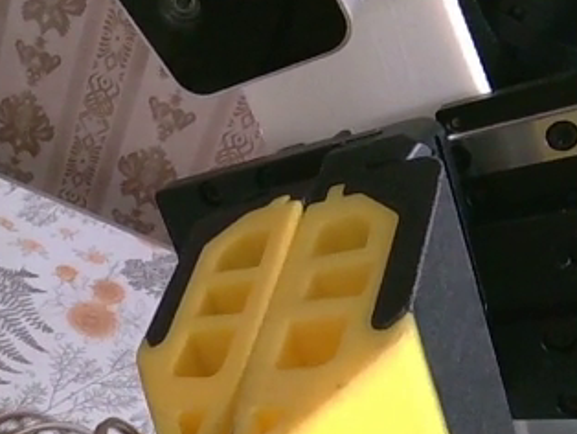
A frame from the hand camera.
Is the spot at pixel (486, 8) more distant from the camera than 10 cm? yes
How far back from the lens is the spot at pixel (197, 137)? Its depth is about 70.6 cm.
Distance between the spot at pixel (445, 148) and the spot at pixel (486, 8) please Roughly 7.7 cm in a straight line.
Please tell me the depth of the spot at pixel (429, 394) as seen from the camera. The camera is 10.4 cm from the spot at pixel (429, 394).
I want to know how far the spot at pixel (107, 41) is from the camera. That's 67.1 cm.
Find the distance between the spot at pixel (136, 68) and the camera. 68.0 cm from the camera.
